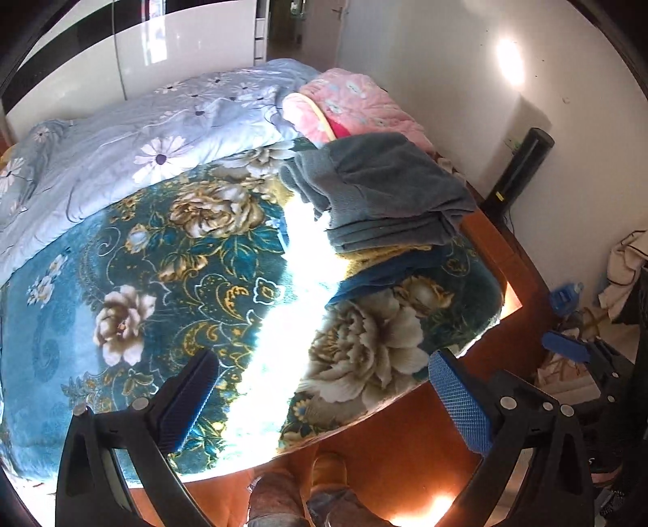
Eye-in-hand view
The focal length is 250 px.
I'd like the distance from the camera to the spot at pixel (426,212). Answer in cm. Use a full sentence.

Relative to the camera, the spot at pixel (426,212) sits at a depth of 31.9 centimeters.

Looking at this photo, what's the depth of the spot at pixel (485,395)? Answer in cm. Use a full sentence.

The z-distance from the camera to the spot at pixel (485,395) is 7.1 centimeters.

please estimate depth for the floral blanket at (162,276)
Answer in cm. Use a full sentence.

In camera coordinates, the floral blanket at (162,276) has a depth of 40.3 centimeters.

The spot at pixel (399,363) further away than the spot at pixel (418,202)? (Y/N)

Y.

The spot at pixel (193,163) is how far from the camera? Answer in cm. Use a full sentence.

The camera depth at the spot at pixel (193,163) is 53.2 centimeters.

